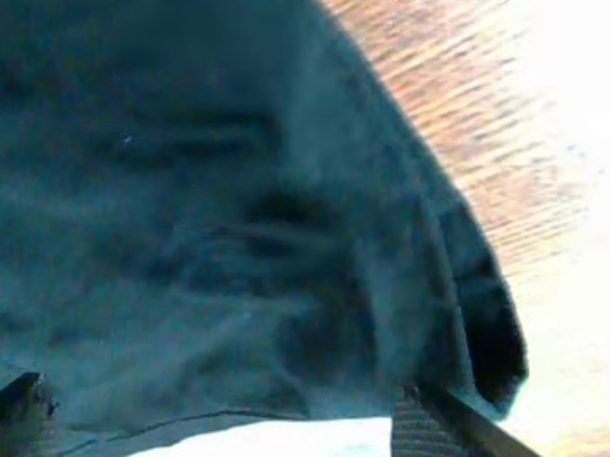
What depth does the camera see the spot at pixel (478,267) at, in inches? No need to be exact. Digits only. 5
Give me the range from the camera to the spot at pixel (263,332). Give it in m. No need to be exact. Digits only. 0.15
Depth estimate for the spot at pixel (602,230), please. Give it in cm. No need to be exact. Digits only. 12
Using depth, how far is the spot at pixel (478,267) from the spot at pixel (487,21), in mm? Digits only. 57
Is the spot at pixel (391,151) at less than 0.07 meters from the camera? no
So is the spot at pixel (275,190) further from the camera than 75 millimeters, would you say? yes
